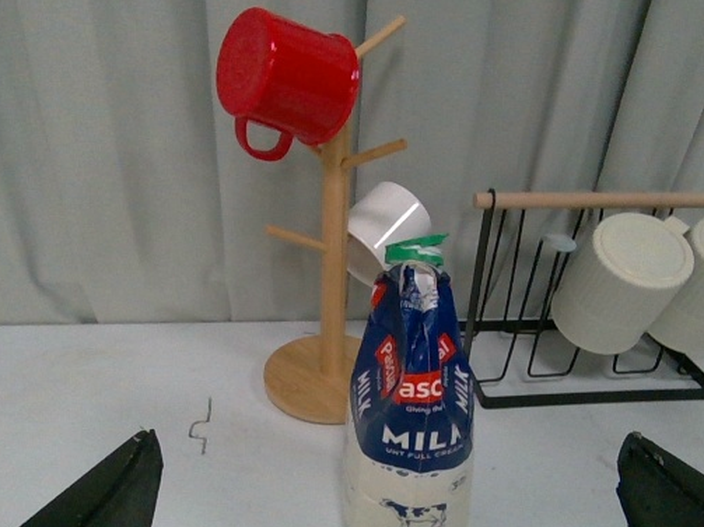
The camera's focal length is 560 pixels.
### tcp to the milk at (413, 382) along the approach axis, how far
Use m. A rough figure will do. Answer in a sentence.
Along the tool axis, the milk at (413, 382) sits beyond the tool tip by 0.13 metres.

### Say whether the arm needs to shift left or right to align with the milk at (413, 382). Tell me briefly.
Measured against the claw, the milk at (413, 382) lies right.

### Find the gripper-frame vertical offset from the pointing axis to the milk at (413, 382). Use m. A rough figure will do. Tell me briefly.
Go 0.08 metres down.

